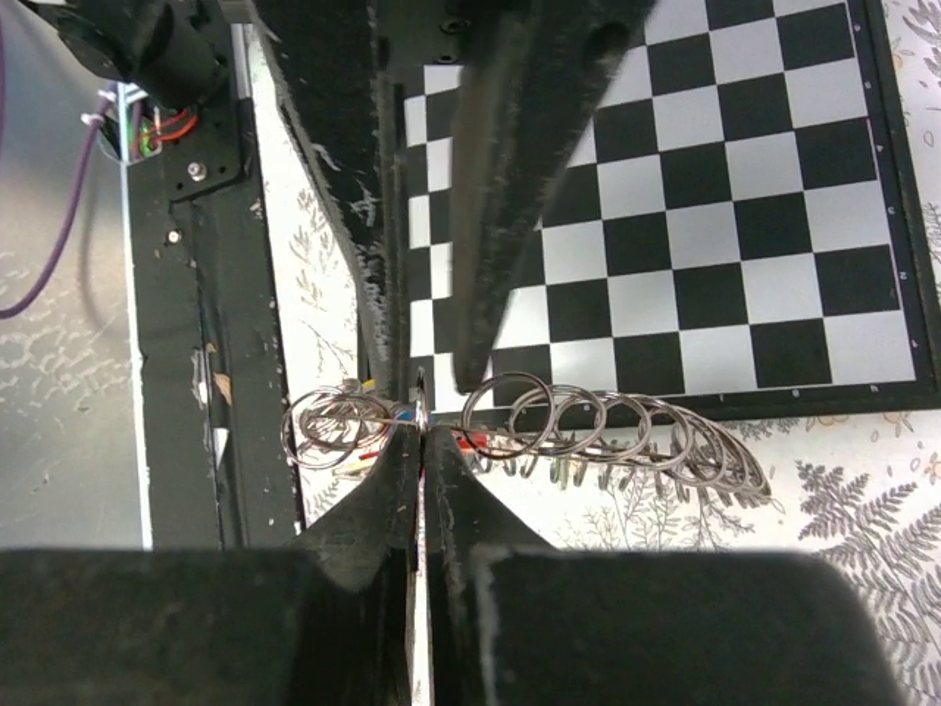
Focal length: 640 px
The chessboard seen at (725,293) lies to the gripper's right.
